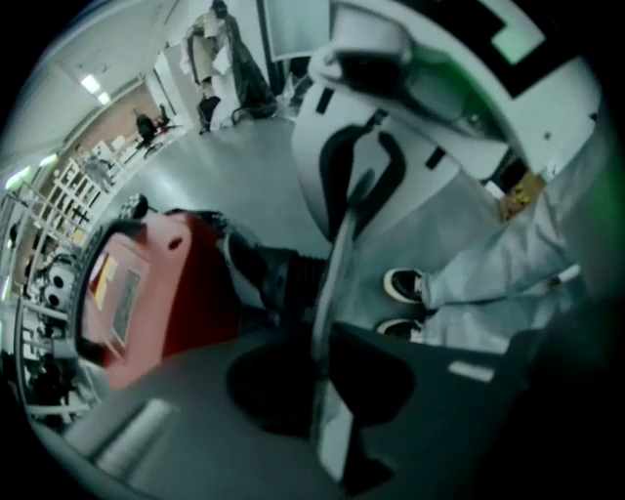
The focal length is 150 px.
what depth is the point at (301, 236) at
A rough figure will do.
roughly 59cm
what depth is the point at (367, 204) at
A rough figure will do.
roughly 10cm
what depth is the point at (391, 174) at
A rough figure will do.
roughly 8cm
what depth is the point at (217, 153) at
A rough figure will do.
roughly 98cm
